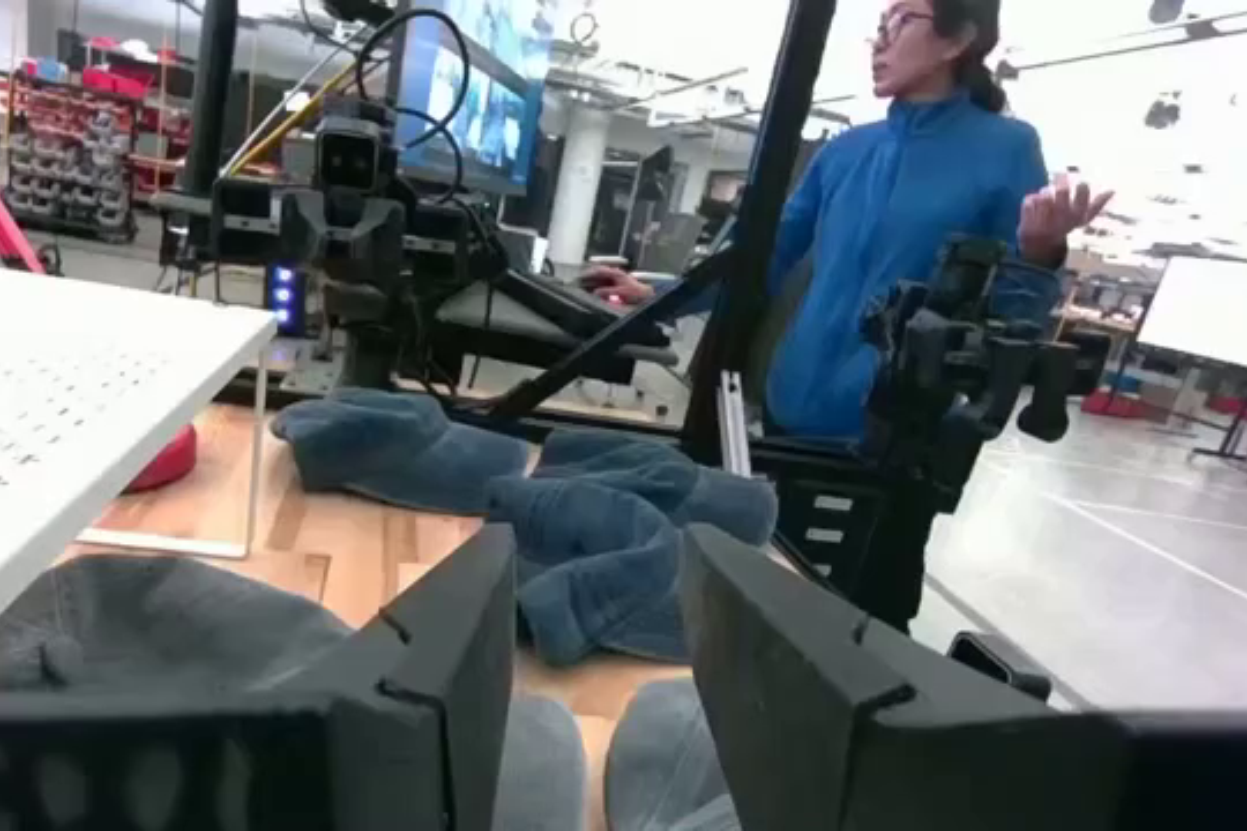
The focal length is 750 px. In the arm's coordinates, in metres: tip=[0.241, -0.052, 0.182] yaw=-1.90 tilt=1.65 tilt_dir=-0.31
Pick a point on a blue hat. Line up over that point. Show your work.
Blue hat: pixel (379, 448)
Where the gripper would land: (552, 756)
Error right in the image ≈ -0.098 m
Error up in the image ≈ 0.403 m
Image right, in the arm's axes = (cos(yaw), sin(yaw)) = (cos(-1.90), sin(-1.90)) = (-0.323, -0.946)
Image up, in the arm's axes = (-sin(yaw), cos(yaw)) = (0.946, -0.323)
Move = error right * image right + error up * image up = -0.098 * (-0.323, -0.946) + 0.403 * (0.946, -0.323) = (0.413, -0.037) m
Target = tip + move = (0.241, -0.052) + (0.413, -0.037) = (0.654, -0.089) m
Length of the move = sqrt(0.413^2 + (-0.037)^2) = 0.415 m
Lined up to begin with (within 0.02 m)? 0.415 >= 0.02, so no
